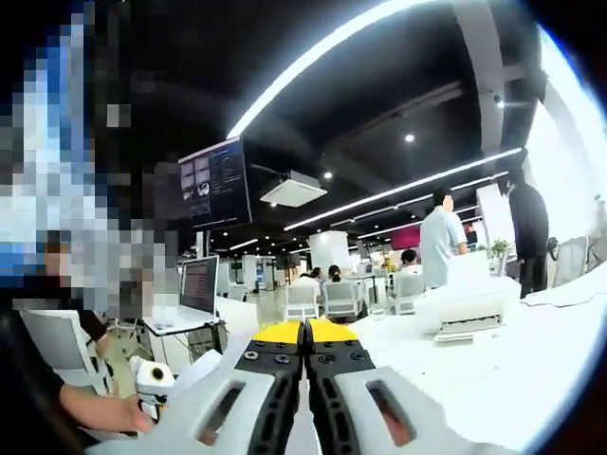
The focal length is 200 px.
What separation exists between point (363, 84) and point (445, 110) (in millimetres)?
1335

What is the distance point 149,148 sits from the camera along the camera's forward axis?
2.21 meters

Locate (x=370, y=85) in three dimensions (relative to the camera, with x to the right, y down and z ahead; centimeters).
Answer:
(76.9, -168.9, 178.6)

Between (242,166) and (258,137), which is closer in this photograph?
(242,166)

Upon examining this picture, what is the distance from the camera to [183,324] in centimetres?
54.2

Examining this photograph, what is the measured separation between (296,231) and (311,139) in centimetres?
283.7

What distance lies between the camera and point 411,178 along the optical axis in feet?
12.57

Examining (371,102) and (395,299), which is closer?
(371,102)

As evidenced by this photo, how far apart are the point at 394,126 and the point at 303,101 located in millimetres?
1385

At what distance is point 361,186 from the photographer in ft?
13.54

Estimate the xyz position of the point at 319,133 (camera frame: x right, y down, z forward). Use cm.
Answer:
(21.0, -138.5, 260.2)

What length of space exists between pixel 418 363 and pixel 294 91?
2498 mm

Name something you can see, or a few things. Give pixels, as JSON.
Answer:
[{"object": "white printer", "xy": [469, 308]}]

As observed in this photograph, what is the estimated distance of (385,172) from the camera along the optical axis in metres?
3.62

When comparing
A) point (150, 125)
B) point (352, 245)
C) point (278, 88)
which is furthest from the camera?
point (352, 245)

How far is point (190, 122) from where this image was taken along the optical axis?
2.04m

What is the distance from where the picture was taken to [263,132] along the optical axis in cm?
247.7

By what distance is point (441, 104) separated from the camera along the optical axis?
6.063 feet
